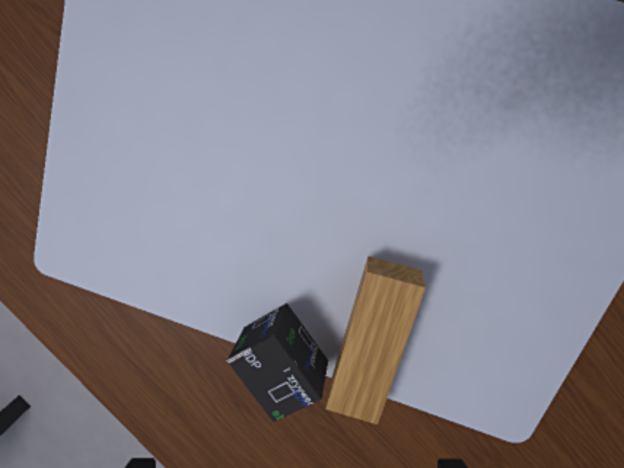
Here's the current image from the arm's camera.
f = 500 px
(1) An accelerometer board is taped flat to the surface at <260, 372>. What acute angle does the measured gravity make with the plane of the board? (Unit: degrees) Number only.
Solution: 90
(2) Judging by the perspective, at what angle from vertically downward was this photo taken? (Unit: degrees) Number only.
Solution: 19
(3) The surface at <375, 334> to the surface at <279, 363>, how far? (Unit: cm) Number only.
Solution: 7.2
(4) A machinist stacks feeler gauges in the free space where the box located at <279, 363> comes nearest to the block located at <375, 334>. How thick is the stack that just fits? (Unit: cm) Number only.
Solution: 0.6
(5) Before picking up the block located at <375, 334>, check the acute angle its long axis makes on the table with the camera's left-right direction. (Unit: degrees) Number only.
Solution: 77
